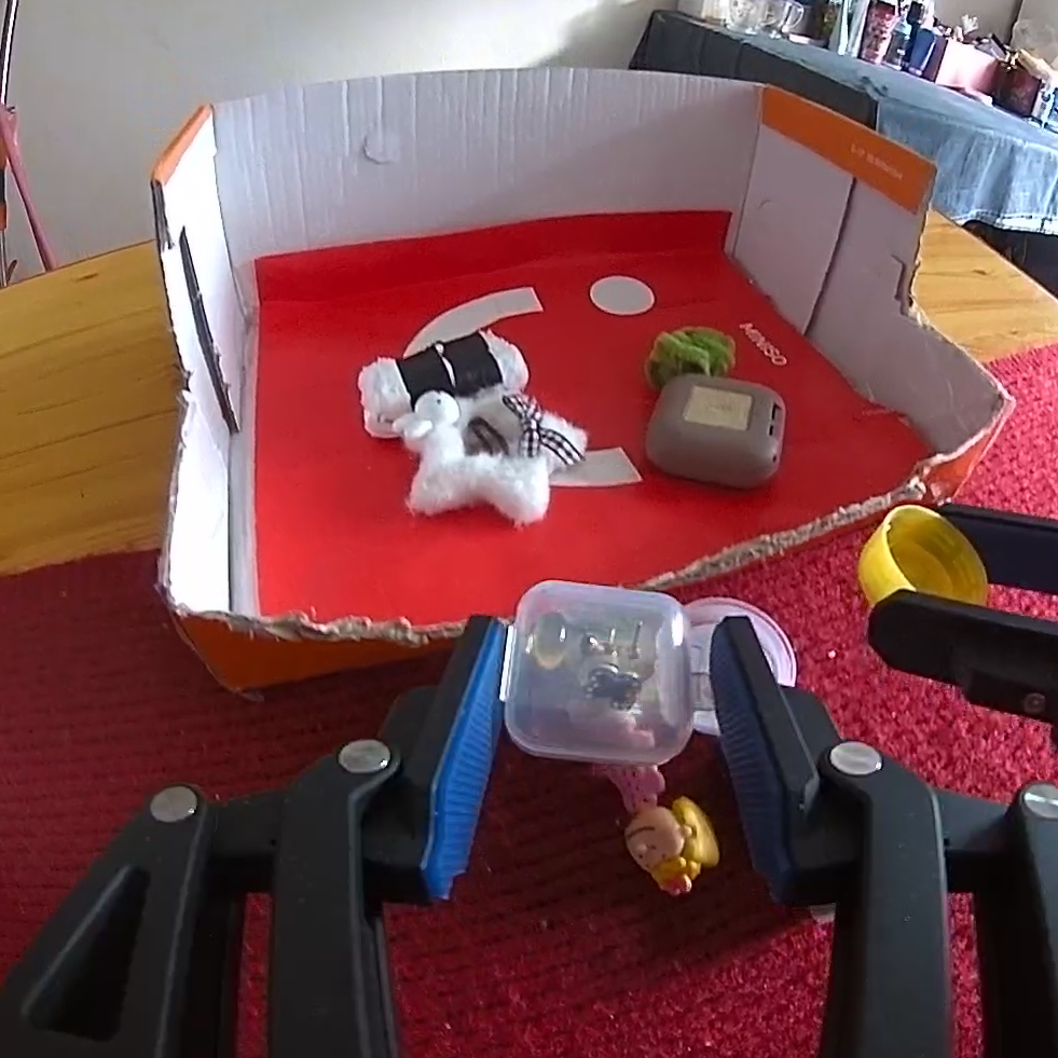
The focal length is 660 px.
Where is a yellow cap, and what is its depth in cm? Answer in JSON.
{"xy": [905, 555], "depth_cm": 13.9}
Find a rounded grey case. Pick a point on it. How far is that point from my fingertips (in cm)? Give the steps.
Where the fingertips would meet: pixel (608, 639), depth ≈ 13.1 cm
Rounded grey case: pixel (716, 431), depth ≈ 23.1 cm
Forward = object depth - fingertip depth = 23.1 - 13.1 = 10.0 cm
Right of the fingertips ≈ 3.8 cm
Down from the fingertips ≈ -4.7 cm
Straight-line distance = √(forward² + right² + down²) = √(10.0² + 3.8² + (-4.7)²) = 11.7 cm
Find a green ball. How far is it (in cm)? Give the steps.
Pixel: (691, 354)
Opposite edges: (647, 363), (734, 345)
Size in the image = √((734 - 647)² + (363 - 345)²) = 89 px
Physical size ≈ 3.7 cm
Depth = focal length · physical size / size in the image = 660 · 3.7 / 89 = 27.4 cm
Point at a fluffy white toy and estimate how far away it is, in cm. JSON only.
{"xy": [479, 475], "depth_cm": 21.0}
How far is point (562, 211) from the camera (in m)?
0.323
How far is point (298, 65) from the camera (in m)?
0.977
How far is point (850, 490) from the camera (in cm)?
23.7
